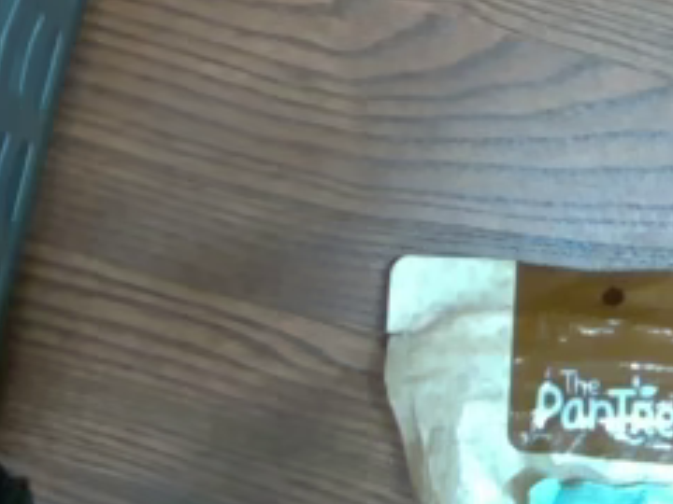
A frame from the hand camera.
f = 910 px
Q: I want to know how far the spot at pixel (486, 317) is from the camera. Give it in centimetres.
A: About 30.6 centimetres.
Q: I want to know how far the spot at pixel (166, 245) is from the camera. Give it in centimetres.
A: About 34.1 centimetres.
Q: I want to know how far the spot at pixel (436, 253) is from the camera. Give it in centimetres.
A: About 33.3 centimetres.
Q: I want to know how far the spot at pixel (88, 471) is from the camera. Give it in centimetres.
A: About 34.0 centimetres.
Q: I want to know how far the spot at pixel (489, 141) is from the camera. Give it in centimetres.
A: About 33.3 centimetres.
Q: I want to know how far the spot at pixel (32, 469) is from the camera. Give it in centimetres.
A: About 34.2 centimetres.
